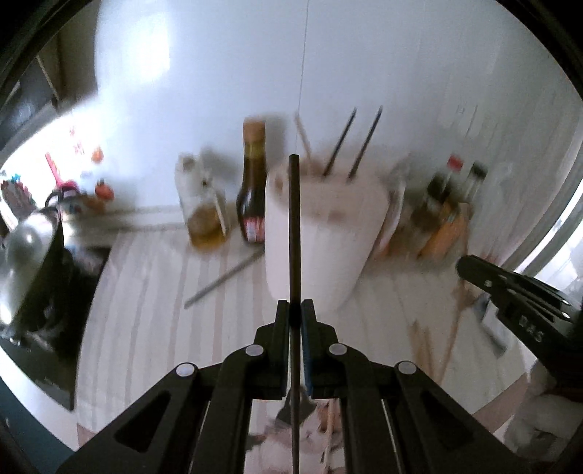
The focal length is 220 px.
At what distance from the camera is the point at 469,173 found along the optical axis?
0.957 feet

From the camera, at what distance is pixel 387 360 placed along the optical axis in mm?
317

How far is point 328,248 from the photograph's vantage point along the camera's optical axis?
228mm

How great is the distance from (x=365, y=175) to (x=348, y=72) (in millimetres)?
171

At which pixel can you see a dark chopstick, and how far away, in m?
(293, 226), 0.115 m

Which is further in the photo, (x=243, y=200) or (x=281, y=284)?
(x=243, y=200)

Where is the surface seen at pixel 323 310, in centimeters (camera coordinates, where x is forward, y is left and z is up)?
(35.6, -4.8, -10.5)

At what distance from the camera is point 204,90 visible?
0.263m

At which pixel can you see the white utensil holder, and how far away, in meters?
(320, 233), 0.215 meters

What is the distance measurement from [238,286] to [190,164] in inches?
8.93

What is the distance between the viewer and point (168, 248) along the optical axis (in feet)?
1.398

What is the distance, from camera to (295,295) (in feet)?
0.398

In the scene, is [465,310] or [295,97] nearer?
[295,97]

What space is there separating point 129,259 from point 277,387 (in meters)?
0.493

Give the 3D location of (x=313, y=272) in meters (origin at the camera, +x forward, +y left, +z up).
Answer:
(0.260, -0.023, -0.030)

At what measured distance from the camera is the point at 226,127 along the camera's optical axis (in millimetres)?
321

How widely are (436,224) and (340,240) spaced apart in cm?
26.9

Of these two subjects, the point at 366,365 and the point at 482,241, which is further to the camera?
the point at 482,241

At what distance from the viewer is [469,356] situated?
1.023 feet
